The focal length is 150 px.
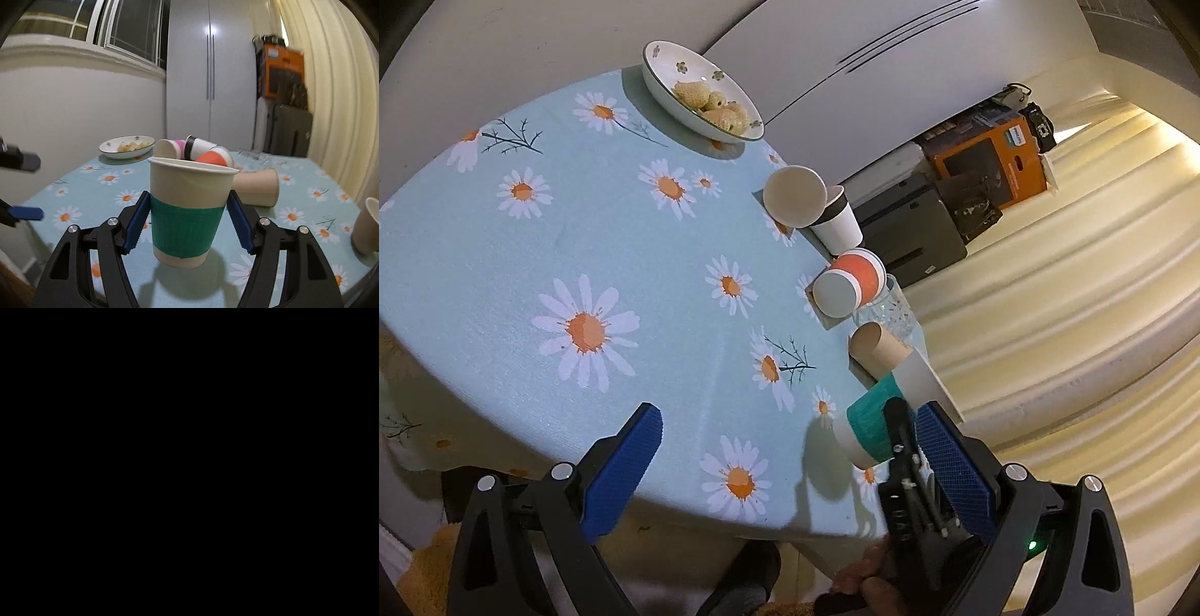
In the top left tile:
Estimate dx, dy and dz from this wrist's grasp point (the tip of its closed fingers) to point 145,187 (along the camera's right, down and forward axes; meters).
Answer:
(-0.090, 0.026, 0.163)

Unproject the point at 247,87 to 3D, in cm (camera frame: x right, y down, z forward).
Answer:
(63.1, -74.5, 132.8)

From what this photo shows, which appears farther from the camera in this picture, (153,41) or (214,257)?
(153,41)

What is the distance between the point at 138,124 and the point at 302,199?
119.1 centimetres

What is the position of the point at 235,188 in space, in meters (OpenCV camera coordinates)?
(0.076, 0.049, 0.221)

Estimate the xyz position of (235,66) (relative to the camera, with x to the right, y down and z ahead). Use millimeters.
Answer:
(503, -966, 1274)

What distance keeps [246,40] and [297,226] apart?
1753 mm

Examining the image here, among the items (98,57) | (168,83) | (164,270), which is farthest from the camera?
(168,83)

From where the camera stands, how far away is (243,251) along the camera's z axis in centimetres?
14.8

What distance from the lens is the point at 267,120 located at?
1157 mm

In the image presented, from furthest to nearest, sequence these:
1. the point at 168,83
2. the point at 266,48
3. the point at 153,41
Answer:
the point at 168,83
the point at 153,41
the point at 266,48

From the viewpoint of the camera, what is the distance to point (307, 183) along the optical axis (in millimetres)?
280

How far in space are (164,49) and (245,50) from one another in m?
0.931

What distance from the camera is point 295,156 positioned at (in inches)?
38.21

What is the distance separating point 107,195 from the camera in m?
0.253

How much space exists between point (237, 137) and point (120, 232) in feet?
5.286

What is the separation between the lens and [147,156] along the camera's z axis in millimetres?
462

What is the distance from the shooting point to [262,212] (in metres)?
0.214

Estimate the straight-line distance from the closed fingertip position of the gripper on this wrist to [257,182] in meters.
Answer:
0.136

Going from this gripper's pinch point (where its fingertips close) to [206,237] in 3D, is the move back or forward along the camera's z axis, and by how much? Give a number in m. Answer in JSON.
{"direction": "back", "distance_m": 0.030}

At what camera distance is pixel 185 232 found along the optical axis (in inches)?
3.61

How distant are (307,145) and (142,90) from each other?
1.491m

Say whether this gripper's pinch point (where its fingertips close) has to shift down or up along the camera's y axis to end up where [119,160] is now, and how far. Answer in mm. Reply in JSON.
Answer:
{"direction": "up", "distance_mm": 27}

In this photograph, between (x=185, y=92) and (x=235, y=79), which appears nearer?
(x=235, y=79)

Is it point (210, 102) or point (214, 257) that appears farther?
point (210, 102)

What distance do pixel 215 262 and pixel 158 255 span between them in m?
0.077

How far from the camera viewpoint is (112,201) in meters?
0.240
